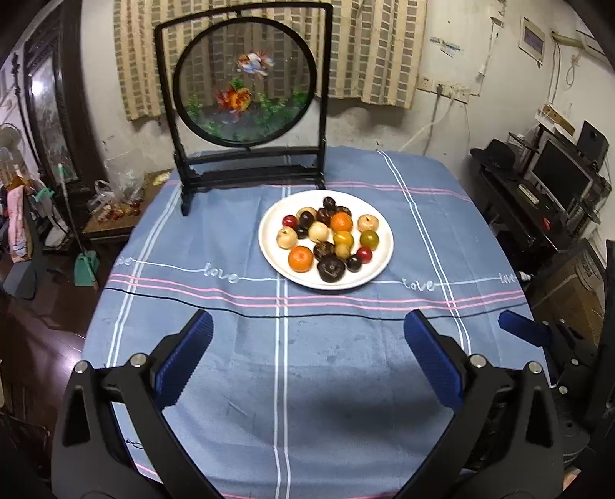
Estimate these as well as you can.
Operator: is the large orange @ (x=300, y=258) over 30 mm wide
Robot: yes
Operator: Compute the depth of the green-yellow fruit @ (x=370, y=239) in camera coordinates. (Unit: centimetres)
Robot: about 42.9 cm
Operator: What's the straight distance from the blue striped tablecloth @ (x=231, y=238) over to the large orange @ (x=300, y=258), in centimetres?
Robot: about 16.4 cm
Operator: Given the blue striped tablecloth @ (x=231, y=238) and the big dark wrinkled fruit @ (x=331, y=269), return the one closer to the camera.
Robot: the big dark wrinkled fruit
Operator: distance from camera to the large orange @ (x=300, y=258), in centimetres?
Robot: about 39.6 cm
